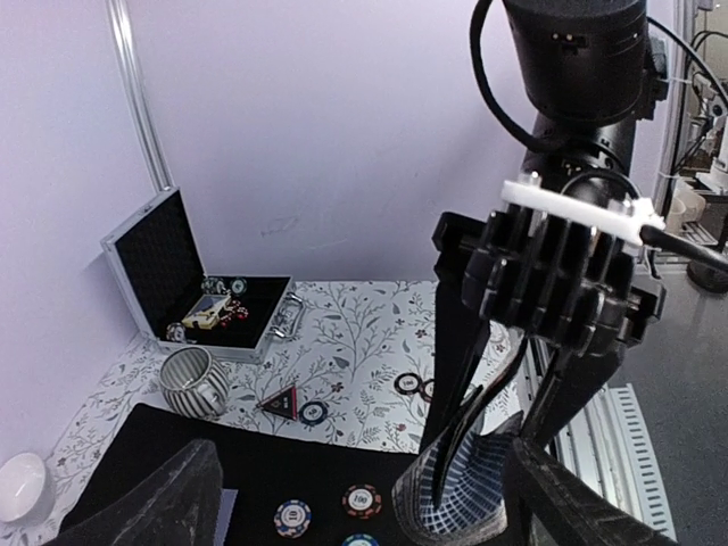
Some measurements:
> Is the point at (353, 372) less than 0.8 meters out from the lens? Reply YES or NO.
YES.
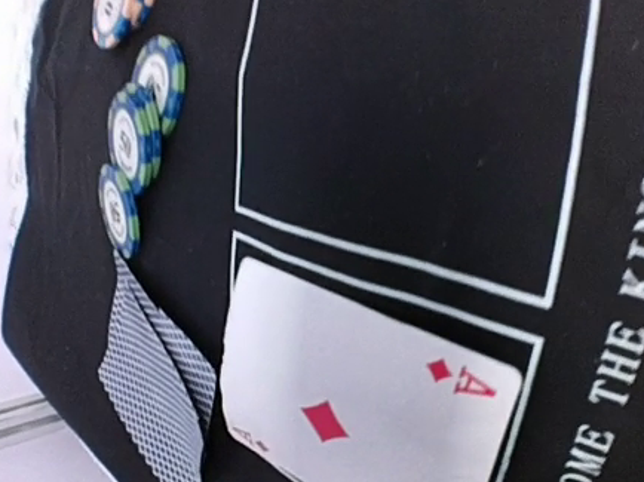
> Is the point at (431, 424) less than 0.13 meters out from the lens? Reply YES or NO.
YES.
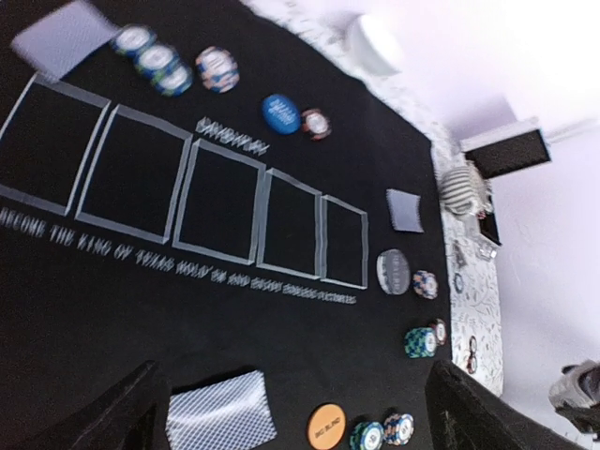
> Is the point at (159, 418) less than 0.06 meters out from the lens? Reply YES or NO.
NO.
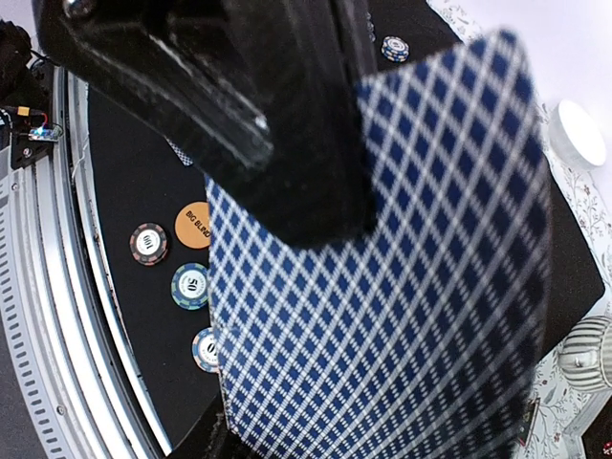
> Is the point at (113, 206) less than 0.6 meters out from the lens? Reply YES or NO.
YES.
